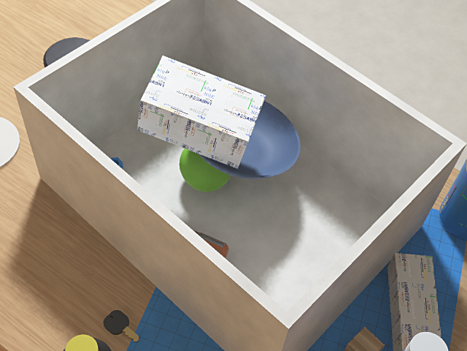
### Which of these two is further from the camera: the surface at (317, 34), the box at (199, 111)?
surface at (317, 34)

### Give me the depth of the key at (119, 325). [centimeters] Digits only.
75.6

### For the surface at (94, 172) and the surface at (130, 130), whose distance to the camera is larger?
surface at (130, 130)

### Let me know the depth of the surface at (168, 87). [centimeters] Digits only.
73.0

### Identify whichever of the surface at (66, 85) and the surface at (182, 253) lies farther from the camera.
surface at (66, 85)

